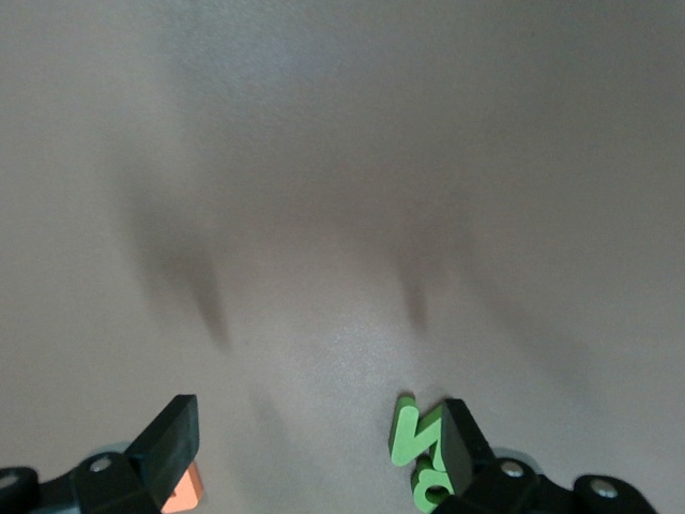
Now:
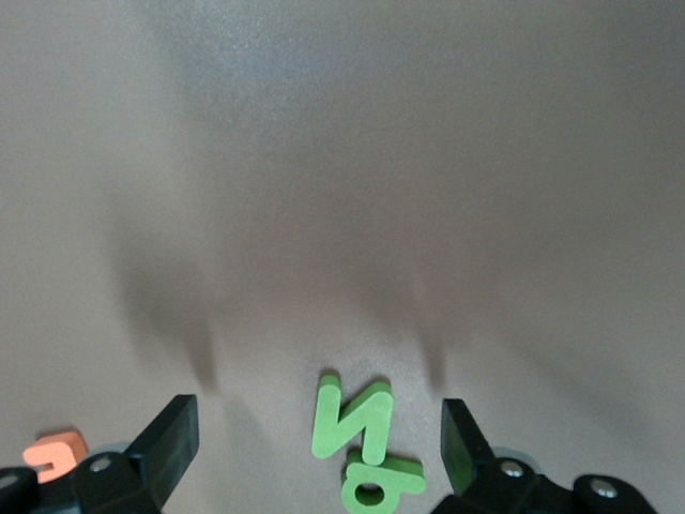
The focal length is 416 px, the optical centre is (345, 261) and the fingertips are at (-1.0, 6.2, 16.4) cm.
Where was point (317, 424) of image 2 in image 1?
[397, 440]
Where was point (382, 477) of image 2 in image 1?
[446, 479]
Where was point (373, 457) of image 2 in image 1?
[441, 465]
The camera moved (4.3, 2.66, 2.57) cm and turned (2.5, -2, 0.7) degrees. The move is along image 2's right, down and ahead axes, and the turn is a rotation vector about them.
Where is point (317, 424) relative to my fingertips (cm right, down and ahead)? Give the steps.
Match in image 1: (397, 440)
Lens distortion: small
Without the rotation = (397, 440) rotated by (-2.5, 2, -0.7) degrees = (415, 462)
Disparity in x = 415 - 317 = 98 px
Pixels from centre = 415 - 345 = 70 px
Depth = (focal length · move right - pixels from centre · move ahead) / disparity = (416 · 4.3 - 70 · 2.57) / 98 = (1788.8 - 179.9) / 98 = 1608.9 / 98 = 16.4 cm
Right of the camera = (x - centre x) · depth / focal length = (317 - 345) · 16.4 / 416 = -1.1 cm
Down from the camera = (y - centre y) · depth / focal length = (424 - 261) · 16.4 / 416 = 6.4 cm
Offset = (right, down, depth) - fingertips = (-1.1, 6.4, 16.4) - (-1.0, 6.2, 16.4) = (-0.1, 0.2, 0.0) cm
Between the fingers? yes
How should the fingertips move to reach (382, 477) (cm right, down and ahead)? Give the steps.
Match in image 1: (446, 479)
Lens distortion: small
Without the rotation = (446, 479) rotated by (-2.5, 2, -0.7) degrees = (467, 504)
Disparity in x = 467 - 382 = 85 px
Pixels from centre = 467 - 345 = 122 px
Depth = (focal length · move right - pixels from centre · move ahead) / disparity = (416 · 4.3 - 122 · 2.57) / 85 = (1788.8 - 313.54) / 85 = 1475.26 / 85 = 17.4 cm
Right of the camera = (x - centre x) · depth / focal length = (382 - 345) · 17.4 / 416 = 1.5 cm
Down from the camera = (y - centre y) · depth / focal length = (477 - 261) · 17.4 / 416 = 9.0 cm
Offset = (right, down, depth) - fingertips = (1.5, 9.0, 17.4) - (-1.0, 6.2, 16.4) = (2.5, 2.8, 1.0) cm
Between the fingers? no
